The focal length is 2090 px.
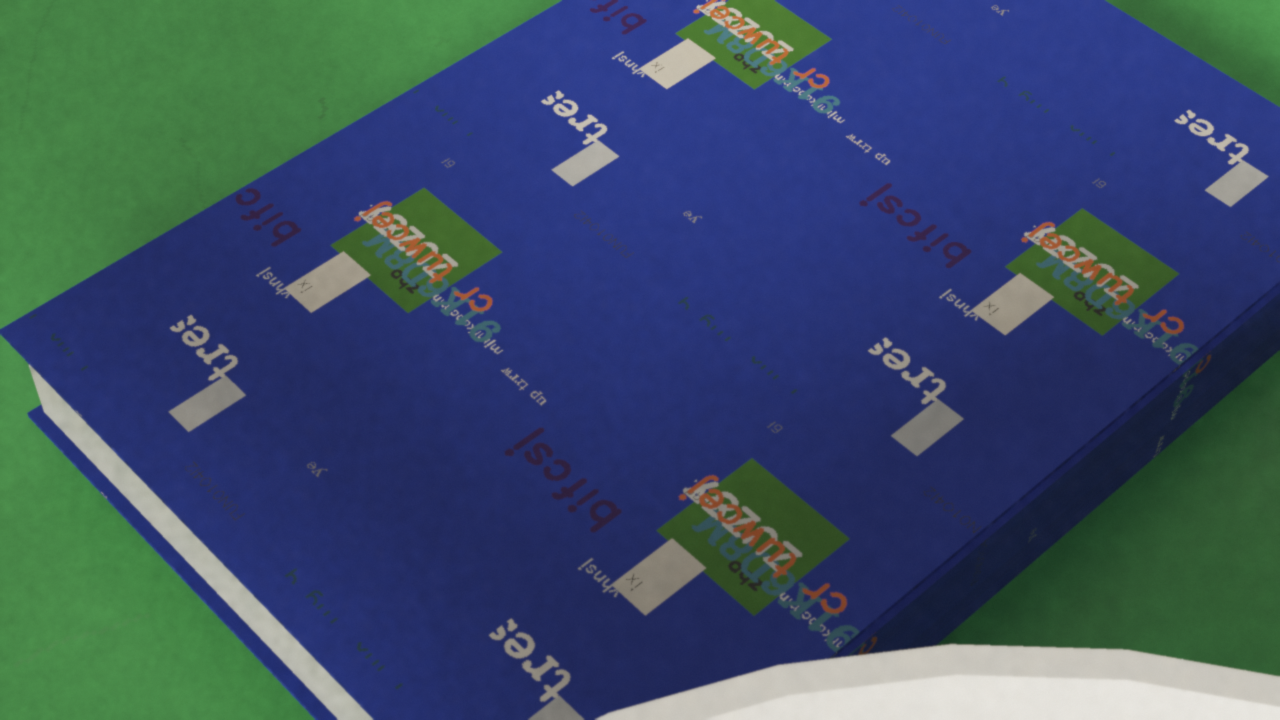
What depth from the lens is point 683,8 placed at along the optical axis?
0.345m

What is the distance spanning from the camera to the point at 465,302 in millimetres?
303

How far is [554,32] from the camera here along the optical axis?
0.341 m

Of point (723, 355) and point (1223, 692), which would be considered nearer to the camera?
point (1223, 692)

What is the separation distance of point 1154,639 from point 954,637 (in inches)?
1.09

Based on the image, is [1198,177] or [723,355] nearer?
[723,355]

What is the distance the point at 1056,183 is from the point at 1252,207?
2.9 cm

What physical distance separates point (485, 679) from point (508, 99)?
0.349 feet

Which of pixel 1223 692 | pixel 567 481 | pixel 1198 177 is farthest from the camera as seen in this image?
pixel 1198 177

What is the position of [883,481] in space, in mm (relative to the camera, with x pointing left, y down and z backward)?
(-33, 16, -282)

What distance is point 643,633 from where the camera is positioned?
0.266m

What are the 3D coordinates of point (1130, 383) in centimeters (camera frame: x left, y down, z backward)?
(-6.9, 0.3, -29.4)

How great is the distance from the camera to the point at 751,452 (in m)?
0.285

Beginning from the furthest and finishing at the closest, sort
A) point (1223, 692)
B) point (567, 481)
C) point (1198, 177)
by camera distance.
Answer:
point (1198, 177)
point (567, 481)
point (1223, 692)

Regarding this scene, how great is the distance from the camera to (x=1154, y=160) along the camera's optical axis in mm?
323

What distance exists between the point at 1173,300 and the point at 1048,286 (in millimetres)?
18

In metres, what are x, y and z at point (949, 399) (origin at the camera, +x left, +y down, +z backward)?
(-0.043, 0.005, -0.292)

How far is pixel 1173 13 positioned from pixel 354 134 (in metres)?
0.152

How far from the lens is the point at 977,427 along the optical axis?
0.288m

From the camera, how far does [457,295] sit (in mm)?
304

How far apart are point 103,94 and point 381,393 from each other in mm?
102

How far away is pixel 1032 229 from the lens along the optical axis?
31.3 centimetres
